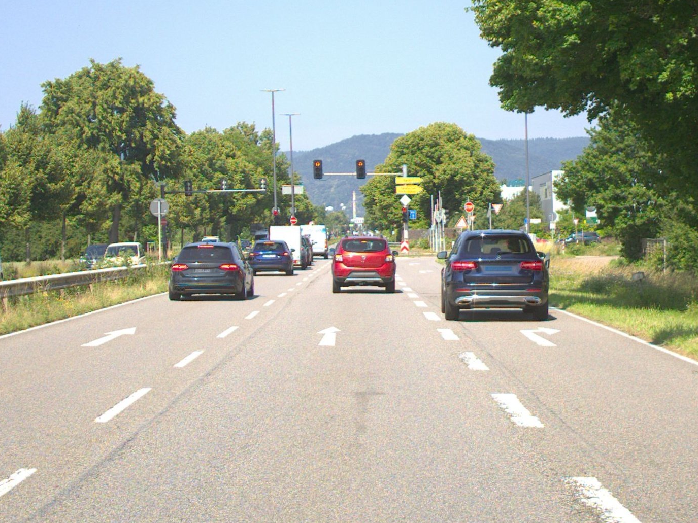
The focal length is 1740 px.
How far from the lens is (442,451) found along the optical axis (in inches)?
487

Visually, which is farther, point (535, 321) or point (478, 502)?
point (535, 321)

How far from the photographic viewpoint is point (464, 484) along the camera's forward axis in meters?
10.7

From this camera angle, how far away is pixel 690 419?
14.6 metres

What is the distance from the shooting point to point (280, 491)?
407 inches

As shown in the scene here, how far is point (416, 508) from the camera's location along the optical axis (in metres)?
9.85

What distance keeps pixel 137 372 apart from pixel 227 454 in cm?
727

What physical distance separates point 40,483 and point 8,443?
2.31 m

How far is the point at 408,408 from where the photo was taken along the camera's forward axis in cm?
1543

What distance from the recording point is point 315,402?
16.0m

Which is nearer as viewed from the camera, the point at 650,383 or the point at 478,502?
the point at 478,502

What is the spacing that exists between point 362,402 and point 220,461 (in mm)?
4252

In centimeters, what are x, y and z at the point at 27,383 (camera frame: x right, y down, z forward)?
(-329, 125, 1788)

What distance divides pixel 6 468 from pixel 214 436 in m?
2.20

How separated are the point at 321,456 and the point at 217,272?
93.1 feet

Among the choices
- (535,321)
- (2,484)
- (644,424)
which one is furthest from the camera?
(535,321)

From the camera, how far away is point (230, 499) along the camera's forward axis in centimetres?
1008

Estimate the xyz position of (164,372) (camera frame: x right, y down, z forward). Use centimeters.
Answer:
(-205, 123, 1941)

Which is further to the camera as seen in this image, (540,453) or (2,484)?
(540,453)

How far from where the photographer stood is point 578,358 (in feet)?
69.9

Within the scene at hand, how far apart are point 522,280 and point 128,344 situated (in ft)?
27.8

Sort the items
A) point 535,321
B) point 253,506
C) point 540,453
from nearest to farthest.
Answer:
point 253,506, point 540,453, point 535,321

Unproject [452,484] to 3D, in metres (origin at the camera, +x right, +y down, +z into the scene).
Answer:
(0.64, 1.37, 10.78)
